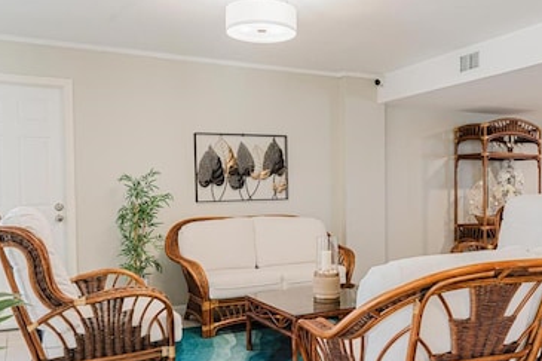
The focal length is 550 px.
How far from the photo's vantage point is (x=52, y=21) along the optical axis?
4491 millimetres

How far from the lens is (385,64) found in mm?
5671

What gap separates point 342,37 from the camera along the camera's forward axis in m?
4.74

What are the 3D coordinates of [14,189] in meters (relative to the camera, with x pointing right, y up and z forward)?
(-2.19, -0.09, 5.01)

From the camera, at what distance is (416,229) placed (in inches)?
262

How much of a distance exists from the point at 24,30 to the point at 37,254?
260 centimetres

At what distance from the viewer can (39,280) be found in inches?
113

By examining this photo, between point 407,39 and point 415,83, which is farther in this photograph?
point 415,83

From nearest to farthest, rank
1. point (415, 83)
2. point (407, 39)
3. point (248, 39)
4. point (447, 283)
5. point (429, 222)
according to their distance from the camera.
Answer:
point (447, 283) → point (248, 39) → point (407, 39) → point (415, 83) → point (429, 222)

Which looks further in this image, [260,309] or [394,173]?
[394,173]

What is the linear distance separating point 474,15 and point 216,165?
2.80 meters

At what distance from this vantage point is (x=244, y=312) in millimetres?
4735

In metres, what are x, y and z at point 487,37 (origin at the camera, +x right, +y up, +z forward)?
(1.83, 1.20, 4.61)

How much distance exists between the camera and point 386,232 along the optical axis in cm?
646

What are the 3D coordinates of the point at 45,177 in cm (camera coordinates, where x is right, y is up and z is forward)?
(-197, 1, 510)

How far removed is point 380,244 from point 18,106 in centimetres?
386

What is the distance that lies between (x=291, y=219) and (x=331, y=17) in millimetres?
2180

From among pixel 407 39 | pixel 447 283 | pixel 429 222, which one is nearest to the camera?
pixel 447 283

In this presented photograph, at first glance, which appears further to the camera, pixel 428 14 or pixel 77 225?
pixel 77 225

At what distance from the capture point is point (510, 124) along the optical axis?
667 cm

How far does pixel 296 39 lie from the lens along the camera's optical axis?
481 cm

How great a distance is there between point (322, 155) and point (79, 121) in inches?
97.9

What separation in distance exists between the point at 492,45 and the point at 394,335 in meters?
3.48
